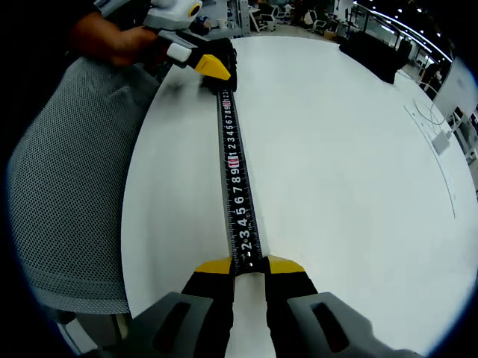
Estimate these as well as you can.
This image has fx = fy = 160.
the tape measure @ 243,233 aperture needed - 0.024 m
